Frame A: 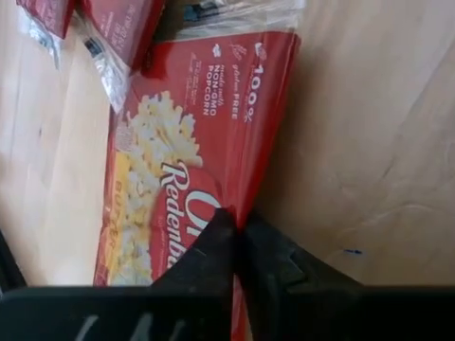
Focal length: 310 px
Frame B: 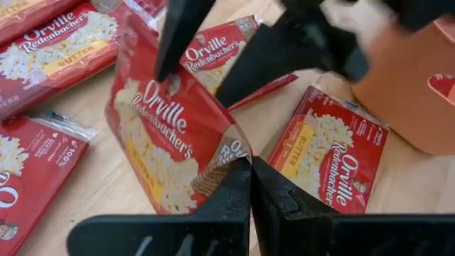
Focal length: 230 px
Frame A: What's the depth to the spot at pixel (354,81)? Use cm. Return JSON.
{"answer_cm": 8.7}

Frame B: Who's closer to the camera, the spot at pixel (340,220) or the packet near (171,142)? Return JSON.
{"answer": "spot at pixel (340,220)"}

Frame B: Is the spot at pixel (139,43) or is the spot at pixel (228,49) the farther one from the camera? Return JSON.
{"answer": "spot at pixel (228,49)"}

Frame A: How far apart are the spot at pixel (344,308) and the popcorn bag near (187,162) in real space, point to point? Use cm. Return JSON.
{"answer_cm": 7.9}

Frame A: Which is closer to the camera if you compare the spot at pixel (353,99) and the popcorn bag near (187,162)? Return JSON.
{"answer": "spot at pixel (353,99)"}

